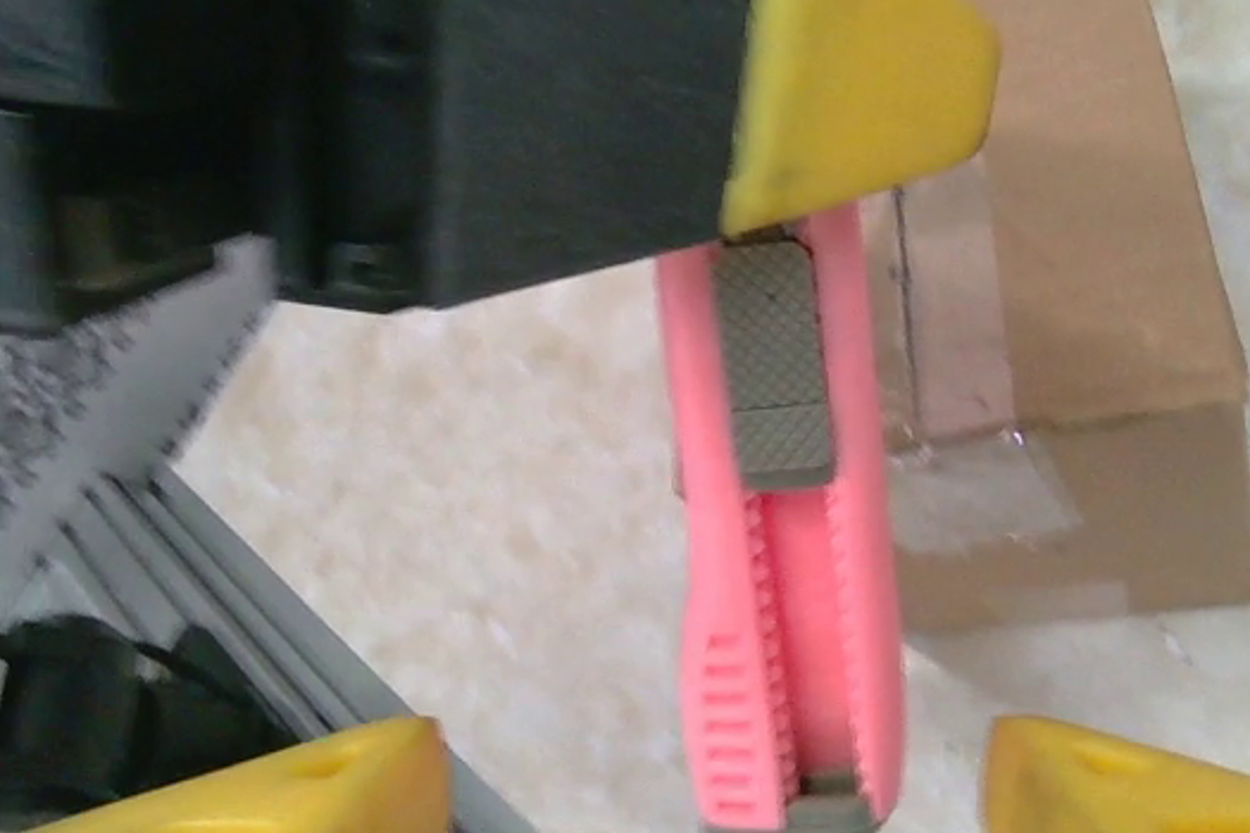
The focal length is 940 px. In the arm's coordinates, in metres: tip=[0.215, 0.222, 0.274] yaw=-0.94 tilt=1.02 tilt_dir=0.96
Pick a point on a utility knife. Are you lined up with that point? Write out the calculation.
Utility knife: at (782, 546)
Where the gripper would land if lowered vertically: (904, 810)
Error right in the picture ≈ -0.006 m
Error up in the picture ≈ 0.034 m
Picture right, in the arm's axes = (cos(yaw), sin(yaw)) = (cos(-0.94), sin(-0.94)) = (0.590, -0.808)
Picture up, in the arm's axes = (-sin(yaw), cos(yaw)) = (0.808, 0.590)
Move = error right × picture right + error up × picture up = -0.006 × (0.590, -0.808) + 0.034 × (0.808, 0.590) = (0.024, 0.025) m
New position = tip + move = (0.215, 0.222) + (0.024, 0.025) = (0.239, 0.247) m
Length of the move = √(0.024² + 0.025²) = 0.035 m
Lined up (within 0.02 m)? 0.035 ≥ 0.02, so no
